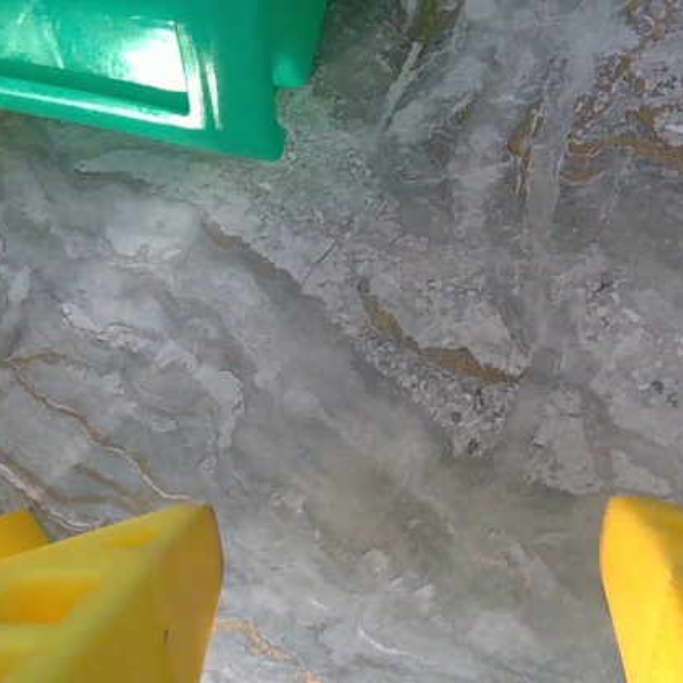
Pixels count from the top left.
Q1. What's the horizontal offset of the green container at (82,38) from the tool tip in this view in inches?
A1. 2.4 inches left

Q2. Quick check: fingertips to the green container at (82,38), along the approach axis, how far in inches?
A2. 2.3 inches

Q3. Find how much the green container at (82,38) is above or below the end effector axis, per the wrist camera. Use inches.
A3. 2.5 inches up

